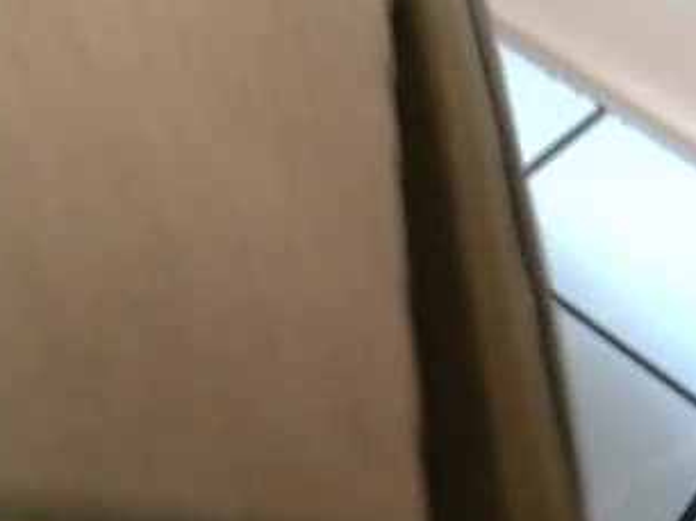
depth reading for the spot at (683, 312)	11.1 inches
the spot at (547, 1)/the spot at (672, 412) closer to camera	the spot at (672, 412)
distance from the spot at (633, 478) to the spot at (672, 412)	1.1 inches
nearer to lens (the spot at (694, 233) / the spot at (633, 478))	the spot at (633, 478)
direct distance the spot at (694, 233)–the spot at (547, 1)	4.9 inches
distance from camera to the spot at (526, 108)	13.2 inches
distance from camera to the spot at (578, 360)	10.2 inches
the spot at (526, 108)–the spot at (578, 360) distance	4.4 inches
